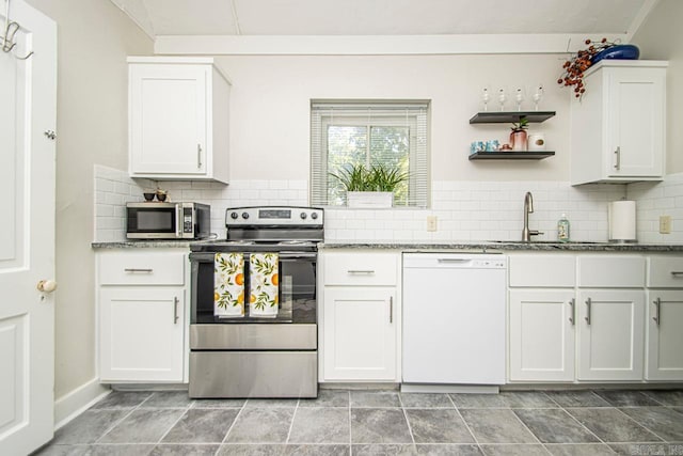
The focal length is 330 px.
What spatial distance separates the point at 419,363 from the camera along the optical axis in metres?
2.03

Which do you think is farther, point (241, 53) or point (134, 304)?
point (241, 53)

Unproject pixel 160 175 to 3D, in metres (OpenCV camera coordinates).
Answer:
(-1.30, -0.37, 2.34)

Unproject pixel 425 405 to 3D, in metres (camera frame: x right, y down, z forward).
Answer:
(0.50, 1.05, 1.94)

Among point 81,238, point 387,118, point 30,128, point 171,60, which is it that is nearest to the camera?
point 30,128

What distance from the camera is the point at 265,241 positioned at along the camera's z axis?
2371mm

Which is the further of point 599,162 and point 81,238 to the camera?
point 599,162

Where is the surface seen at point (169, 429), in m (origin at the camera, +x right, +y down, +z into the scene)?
(-0.89, 1.04, 1.69)

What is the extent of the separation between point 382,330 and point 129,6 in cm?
284

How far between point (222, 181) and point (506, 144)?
2.23 metres

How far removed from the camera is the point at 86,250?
1959 millimetres

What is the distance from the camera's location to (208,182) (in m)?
2.66

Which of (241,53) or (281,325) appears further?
(241,53)

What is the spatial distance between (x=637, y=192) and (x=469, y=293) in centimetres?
175

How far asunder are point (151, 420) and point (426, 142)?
8.87 feet

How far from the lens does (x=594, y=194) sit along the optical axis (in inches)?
104

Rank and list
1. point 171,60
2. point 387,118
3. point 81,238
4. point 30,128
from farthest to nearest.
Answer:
point 387,118
point 171,60
point 81,238
point 30,128

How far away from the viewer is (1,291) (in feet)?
4.45

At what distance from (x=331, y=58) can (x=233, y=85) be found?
83cm

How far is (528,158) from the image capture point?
8.57 ft

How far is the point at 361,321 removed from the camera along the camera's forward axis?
2.05m

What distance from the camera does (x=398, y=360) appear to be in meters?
2.05

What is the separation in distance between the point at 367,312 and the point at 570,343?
4.19 feet
